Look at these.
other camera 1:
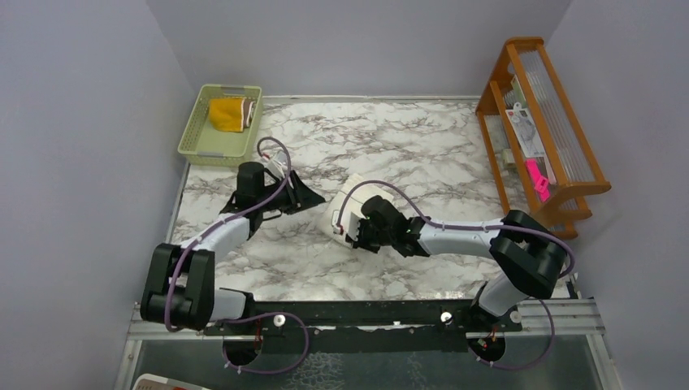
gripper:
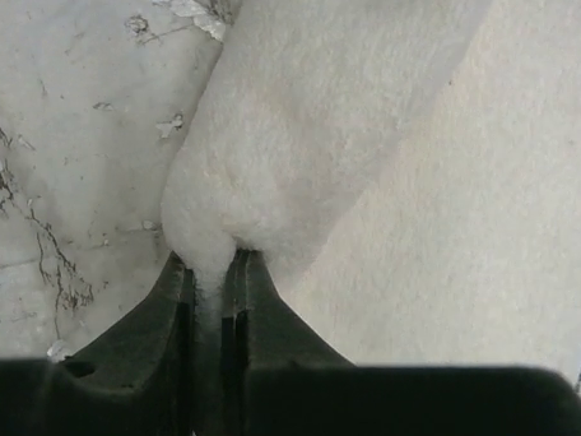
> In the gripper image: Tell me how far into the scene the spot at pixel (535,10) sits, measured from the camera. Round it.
Approximately 0.17 metres.
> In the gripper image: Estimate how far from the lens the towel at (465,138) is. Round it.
Estimated at 0.17 metres.
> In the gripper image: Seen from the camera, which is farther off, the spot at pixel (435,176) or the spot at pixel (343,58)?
That would be the spot at pixel (435,176).
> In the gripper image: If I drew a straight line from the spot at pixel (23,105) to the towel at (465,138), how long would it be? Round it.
Approximately 0.13 metres.
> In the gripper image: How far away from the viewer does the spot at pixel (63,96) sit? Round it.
It's roughly 0.15 metres from the lens.
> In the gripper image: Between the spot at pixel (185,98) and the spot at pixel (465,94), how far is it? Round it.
About 0.08 metres.
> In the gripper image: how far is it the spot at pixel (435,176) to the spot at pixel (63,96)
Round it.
It's about 0.11 metres.
